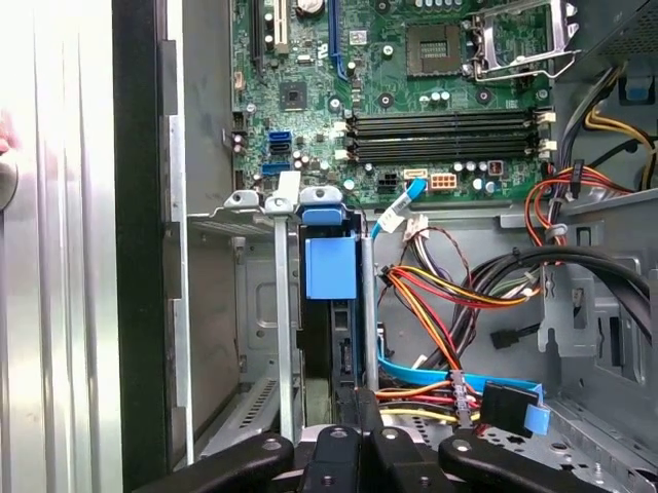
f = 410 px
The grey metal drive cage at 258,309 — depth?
about 33.1 cm
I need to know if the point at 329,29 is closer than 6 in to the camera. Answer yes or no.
no
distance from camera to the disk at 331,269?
about 17.4 cm
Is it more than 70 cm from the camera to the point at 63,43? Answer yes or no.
no
